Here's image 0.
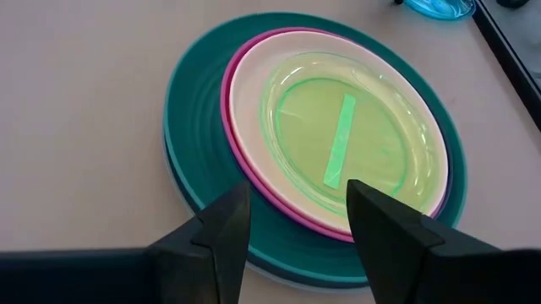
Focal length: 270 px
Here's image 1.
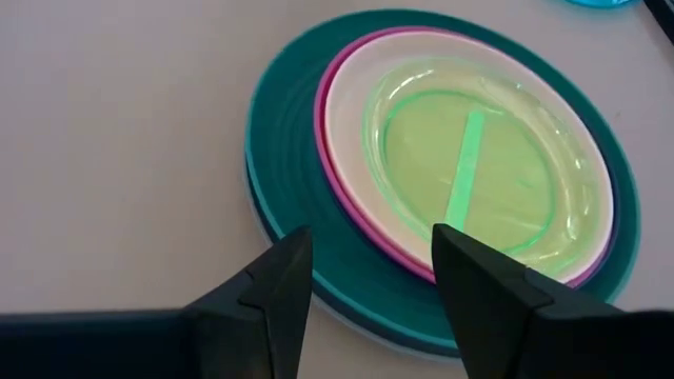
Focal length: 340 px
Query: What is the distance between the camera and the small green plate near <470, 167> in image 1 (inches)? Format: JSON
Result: {"value_in": 8.4}
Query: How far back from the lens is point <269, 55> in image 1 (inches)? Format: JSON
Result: {"value_in": 10.9}
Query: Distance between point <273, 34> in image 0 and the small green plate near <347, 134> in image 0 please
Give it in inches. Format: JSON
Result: {"value_in": 4.0}
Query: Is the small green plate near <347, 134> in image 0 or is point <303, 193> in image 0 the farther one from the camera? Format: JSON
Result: {"value": "small green plate near <347, 134> in image 0"}
